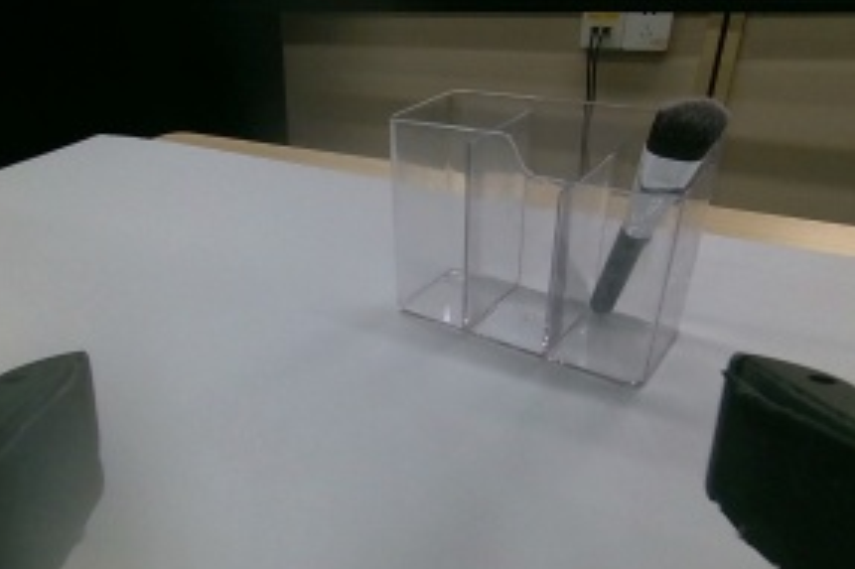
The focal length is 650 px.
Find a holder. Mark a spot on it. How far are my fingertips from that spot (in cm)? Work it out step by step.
Where the fingertips would meet: at (395, 381), depth ≈ 11.2 cm
Holder: at (513, 162), depth ≈ 25.7 cm
Ahead = object depth − fingertip depth = 25.7 − 11.2 = 14.5 cm
Right of the fingertips ≈ 5.9 cm
Down from the fingertips ≈ -7.7 cm
Straight-line distance = √(ahead² + right² + down²) = √(14.5² + 5.9² + (-7.7)²) = 17.4 cm
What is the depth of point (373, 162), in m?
0.626
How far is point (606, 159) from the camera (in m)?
0.284
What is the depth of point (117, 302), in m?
0.376
